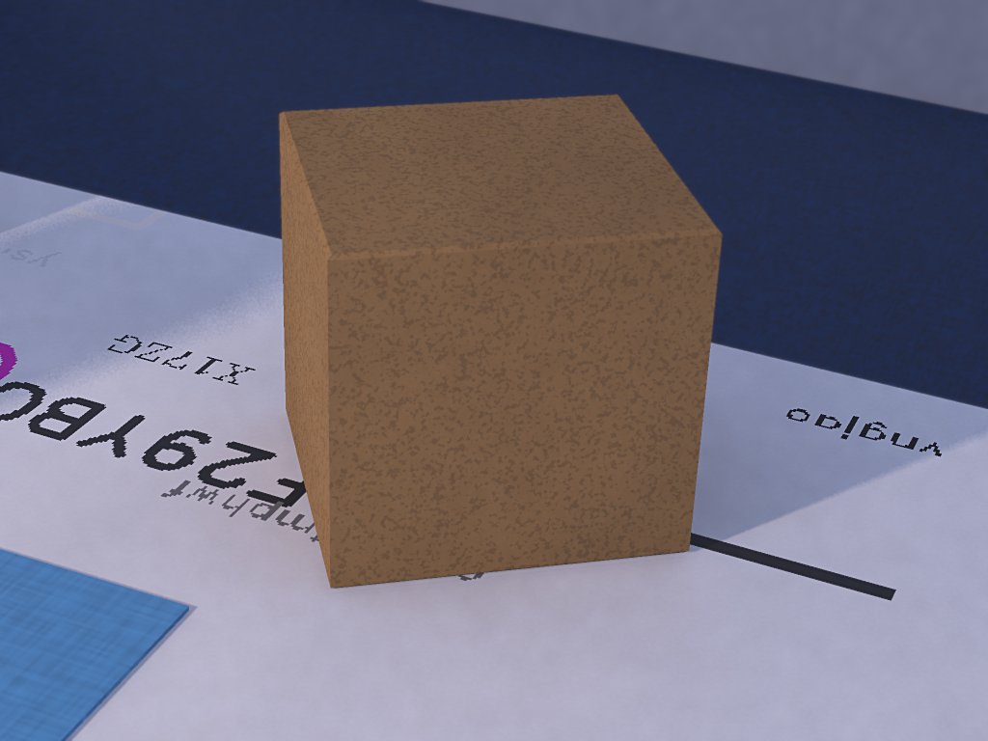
which is nearer, the surface at column 961, row 90 or the box at column 492, row 335
the box at column 492, row 335

depth of the surface at column 905, row 672
33.6 cm

The surface at column 288, row 366 and the surface at column 550, row 275: which of them is farther from the lens?
the surface at column 288, row 366

What depth would a depth sensor at the camera report for the surface at column 507, row 245?
32.4 cm

How far into the scene is the surface at column 57, row 387, counting from the camera?
41.1 cm

Tell me the distance between the camera and the surface at column 274, row 395.
41.2 cm

